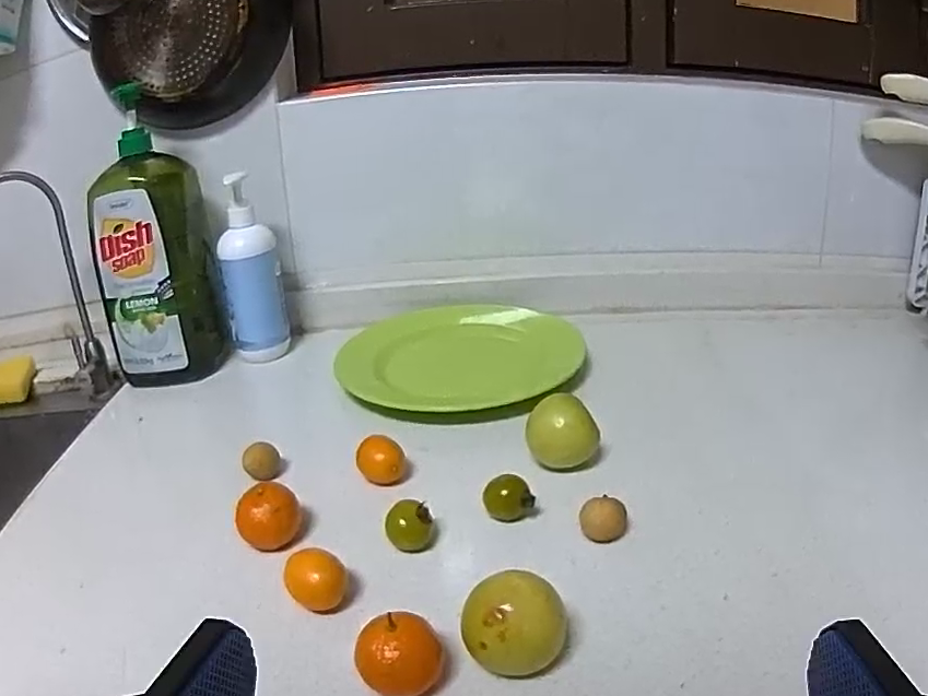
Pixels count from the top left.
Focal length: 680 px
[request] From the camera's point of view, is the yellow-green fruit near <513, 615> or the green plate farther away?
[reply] the green plate
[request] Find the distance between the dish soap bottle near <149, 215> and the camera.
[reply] about 20.2 inches
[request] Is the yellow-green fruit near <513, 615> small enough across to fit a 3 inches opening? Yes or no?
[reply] yes
